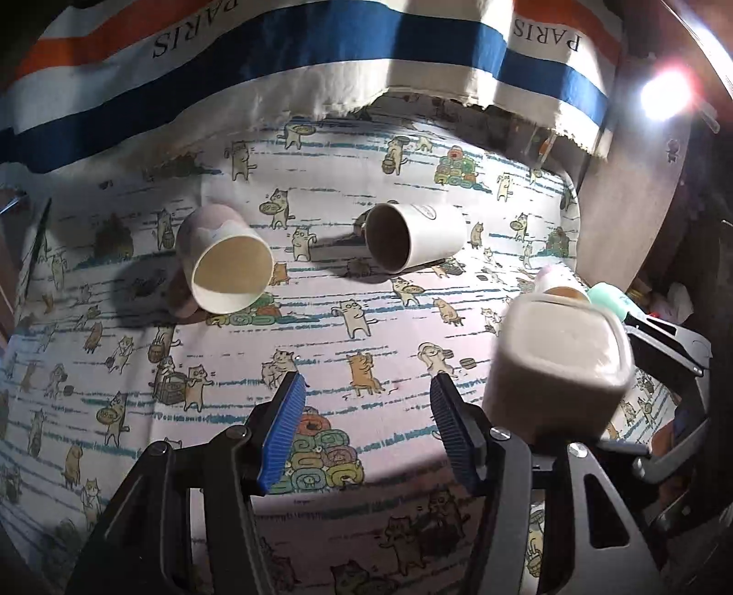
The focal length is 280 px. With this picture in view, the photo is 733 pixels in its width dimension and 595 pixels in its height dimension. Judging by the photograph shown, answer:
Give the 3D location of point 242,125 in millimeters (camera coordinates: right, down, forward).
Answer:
(-105, -154, 188)

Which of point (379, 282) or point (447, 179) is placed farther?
point (447, 179)

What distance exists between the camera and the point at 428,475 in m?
0.17

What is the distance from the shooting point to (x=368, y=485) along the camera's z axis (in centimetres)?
15.6

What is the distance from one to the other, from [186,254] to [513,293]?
38.8 cm

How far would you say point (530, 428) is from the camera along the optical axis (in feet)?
0.29

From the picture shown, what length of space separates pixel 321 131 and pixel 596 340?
33.8cm

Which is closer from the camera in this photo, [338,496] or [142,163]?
[338,496]

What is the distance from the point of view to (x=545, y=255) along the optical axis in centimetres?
48.0

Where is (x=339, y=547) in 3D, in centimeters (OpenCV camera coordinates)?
(-1.6, 14.5, 12.2)

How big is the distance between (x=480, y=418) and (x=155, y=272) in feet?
1.22

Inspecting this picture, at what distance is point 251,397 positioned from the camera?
0.629 ft

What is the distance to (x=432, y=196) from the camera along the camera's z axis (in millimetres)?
376

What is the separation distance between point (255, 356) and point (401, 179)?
0.29m

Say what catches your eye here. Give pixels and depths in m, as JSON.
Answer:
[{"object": "cat-print cloth", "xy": [367, 321], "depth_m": 0.271}, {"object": "pink cup", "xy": [224, 260], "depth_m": 0.252}, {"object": "beige cup", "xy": [556, 366], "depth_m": 0.080}, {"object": "white cup", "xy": [412, 233], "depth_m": 0.284}]

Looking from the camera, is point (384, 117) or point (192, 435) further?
point (384, 117)

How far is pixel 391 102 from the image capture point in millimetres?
400

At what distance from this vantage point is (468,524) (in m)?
0.14
